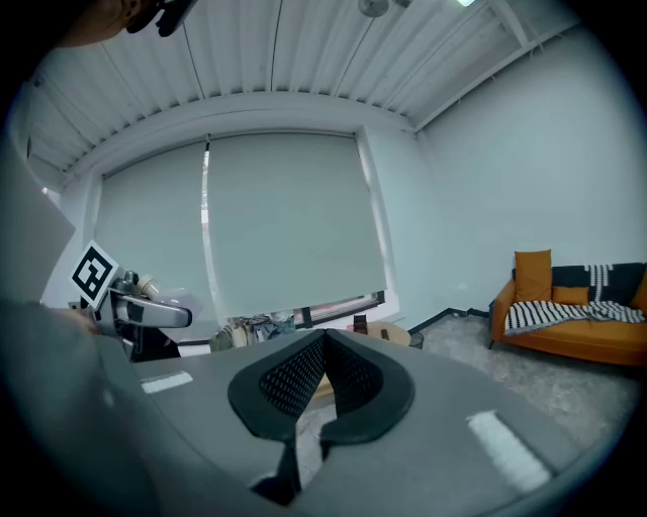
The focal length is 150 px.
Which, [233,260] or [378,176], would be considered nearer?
[233,260]

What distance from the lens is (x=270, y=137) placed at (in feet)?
4.512

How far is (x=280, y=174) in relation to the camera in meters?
1.396

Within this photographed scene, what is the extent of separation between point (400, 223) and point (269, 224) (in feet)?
4.397

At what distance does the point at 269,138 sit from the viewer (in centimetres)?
137.2

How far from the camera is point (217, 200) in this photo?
1226 millimetres

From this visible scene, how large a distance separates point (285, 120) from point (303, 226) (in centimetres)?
122.9

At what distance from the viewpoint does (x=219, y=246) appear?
122.8 cm

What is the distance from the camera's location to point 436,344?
123.6 cm

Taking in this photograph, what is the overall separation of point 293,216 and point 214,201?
0.784m

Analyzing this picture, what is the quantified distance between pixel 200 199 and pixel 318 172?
4.006 ft

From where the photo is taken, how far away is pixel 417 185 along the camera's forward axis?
1663 mm

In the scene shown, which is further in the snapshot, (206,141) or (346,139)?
(346,139)

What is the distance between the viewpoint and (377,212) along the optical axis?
159.9 centimetres

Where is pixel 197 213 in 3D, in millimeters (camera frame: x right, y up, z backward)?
(-1205, 389, -1160)

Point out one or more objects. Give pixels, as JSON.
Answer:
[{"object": "container", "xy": [152, 287]}]

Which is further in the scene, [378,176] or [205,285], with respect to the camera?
[378,176]

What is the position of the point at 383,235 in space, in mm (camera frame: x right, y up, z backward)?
(620, 205, -1573)
